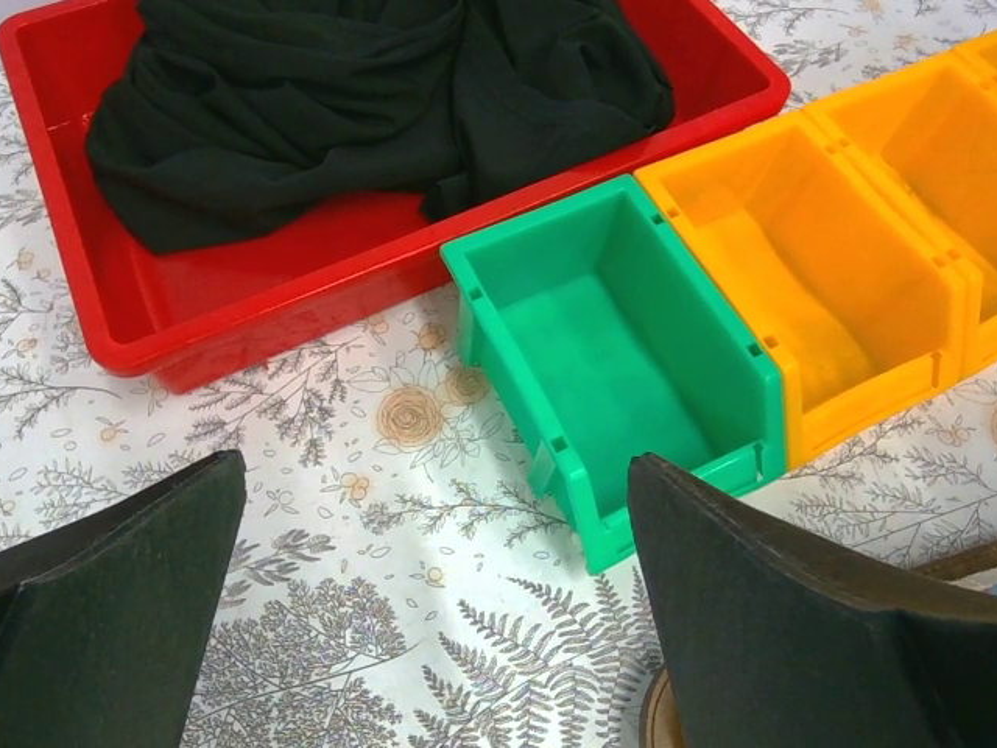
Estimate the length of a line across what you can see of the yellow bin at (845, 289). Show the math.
Real span ≈ 18.0 cm
Edge pixels: (755, 127), (903, 408)
Span in pixels = √((903 - 755)² + (408 - 127)²) = 318 px
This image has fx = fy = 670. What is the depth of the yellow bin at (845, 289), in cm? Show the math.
Depth = focal length · real span / span in pixels = 670 · 18.0 / 318 = 37.9 cm
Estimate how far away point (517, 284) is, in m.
0.407
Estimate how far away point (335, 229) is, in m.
0.449
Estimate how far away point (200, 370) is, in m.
0.383
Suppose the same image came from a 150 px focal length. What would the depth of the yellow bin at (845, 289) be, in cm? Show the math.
Depth = focal length · real span / span in pixels = 150 · 18.0 / 318 = 8.5 cm
